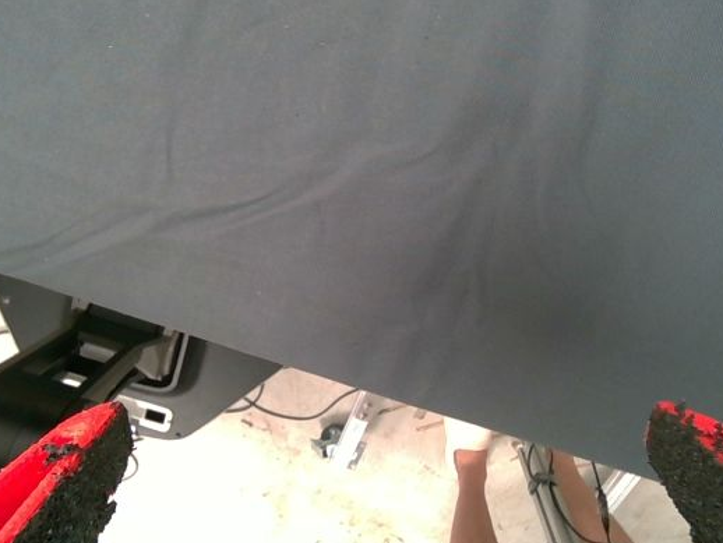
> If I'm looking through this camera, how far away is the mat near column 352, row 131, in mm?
approximately 256 mm
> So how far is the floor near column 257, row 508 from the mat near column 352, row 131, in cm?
approximately 101.9 cm
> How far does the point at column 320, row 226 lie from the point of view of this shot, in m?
approximately 0.275 m
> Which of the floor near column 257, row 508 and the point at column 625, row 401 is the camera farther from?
the floor near column 257, row 508
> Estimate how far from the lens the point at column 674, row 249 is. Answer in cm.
approximately 27.6 cm
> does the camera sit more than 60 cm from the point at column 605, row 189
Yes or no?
no
